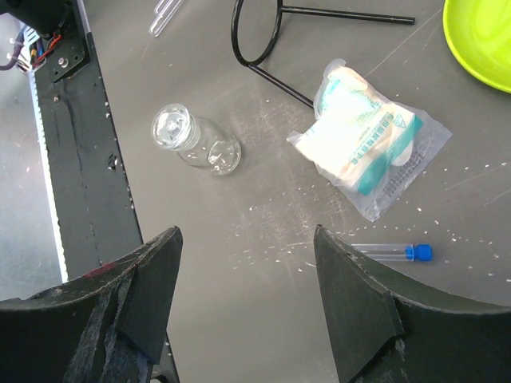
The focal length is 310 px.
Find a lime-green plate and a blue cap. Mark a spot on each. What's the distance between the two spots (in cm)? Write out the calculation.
Lime-green plate: pixel (476, 24), depth ~ 25.3 cm
Blue cap: pixel (421, 253), depth ~ 23.8 cm
Gap across the image ~ 19.2 cm
Depth gap = 25.3 - 23.8 = 1.5 cm
Straight-line distance = sqrt(gap across the image**2 + depth gap**2) = sqrt(19.2**2 + 1.5**2) = 19.3 cm
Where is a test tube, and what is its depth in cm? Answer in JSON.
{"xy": [380, 251], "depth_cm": 25.9}
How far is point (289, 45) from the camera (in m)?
0.321
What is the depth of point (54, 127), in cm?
43.3
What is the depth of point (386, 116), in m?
0.242
